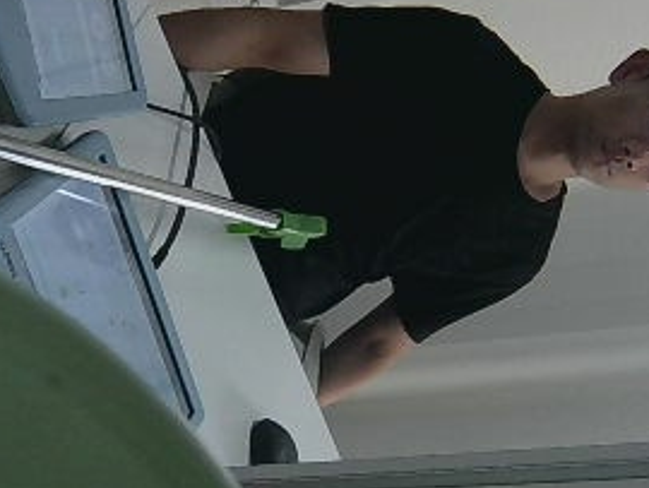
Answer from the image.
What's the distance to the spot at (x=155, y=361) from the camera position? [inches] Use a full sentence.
The camera is separated from the spot at (x=155, y=361) by 39.3 inches.
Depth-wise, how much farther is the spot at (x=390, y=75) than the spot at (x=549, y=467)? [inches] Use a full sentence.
Seen from the camera, the spot at (x=390, y=75) lies further off than the spot at (x=549, y=467) by about 44.7 inches.
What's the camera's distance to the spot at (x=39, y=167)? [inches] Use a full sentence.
The camera sees the spot at (x=39, y=167) at a depth of 32.9 inches.
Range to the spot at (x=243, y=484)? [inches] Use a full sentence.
The camera is separated from the spot at (x=243, y=484) by 19.0 inches.
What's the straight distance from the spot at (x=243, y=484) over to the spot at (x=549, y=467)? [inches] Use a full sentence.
The real-world distance between the spot at (x=243, y=484) and the spot at (x=549, y=467) is approximately 5.2 inches.
